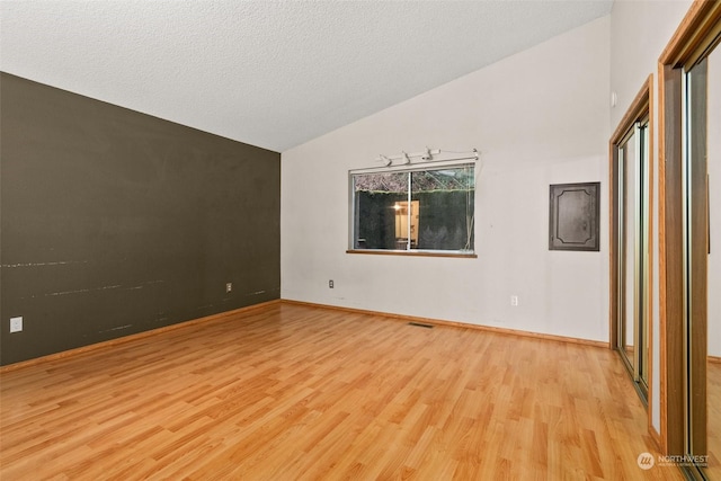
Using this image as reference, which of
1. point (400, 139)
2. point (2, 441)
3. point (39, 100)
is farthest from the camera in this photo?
point (400, 139)

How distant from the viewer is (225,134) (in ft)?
15.5

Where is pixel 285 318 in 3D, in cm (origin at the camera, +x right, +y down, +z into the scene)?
(-102, 106, 473)

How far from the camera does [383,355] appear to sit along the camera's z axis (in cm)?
329

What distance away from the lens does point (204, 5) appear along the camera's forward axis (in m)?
2.47

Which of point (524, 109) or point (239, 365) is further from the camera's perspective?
point (524, 109)

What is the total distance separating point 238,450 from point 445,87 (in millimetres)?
4316

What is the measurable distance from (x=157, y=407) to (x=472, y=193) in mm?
3797

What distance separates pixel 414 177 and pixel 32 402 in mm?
4289

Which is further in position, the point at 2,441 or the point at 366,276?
the point at 366,276

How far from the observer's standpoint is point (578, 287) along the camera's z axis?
12.0 ft

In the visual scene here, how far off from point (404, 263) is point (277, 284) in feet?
7.39

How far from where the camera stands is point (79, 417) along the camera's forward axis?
216 cm

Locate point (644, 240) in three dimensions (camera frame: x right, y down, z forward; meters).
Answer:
(2.06, 0.00, 2.52)

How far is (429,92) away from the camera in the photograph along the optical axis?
4.49 meters

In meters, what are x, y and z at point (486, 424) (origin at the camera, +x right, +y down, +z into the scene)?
(0.75, 1.10, 2.08)

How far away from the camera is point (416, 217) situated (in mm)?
4766

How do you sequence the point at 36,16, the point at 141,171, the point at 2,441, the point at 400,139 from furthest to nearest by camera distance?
the point at 400,139
the point at 141,171
the point at 36,16
the point at 2,441

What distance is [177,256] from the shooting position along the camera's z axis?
4.21 metres

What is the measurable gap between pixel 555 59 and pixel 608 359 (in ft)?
10.2

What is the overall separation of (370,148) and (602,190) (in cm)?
283

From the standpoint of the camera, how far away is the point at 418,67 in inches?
152

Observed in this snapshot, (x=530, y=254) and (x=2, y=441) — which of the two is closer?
(x=2, y=441)
